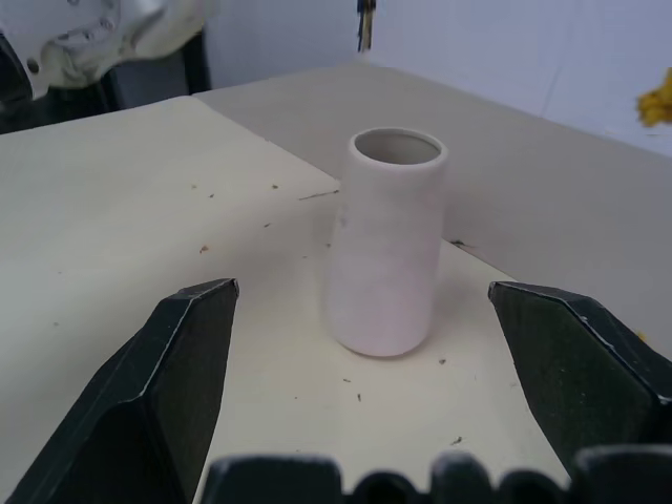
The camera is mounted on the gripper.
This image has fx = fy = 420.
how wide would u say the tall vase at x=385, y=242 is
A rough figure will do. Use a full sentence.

In reality, the tall vase at x=385, y=242 is 7 cm wide.

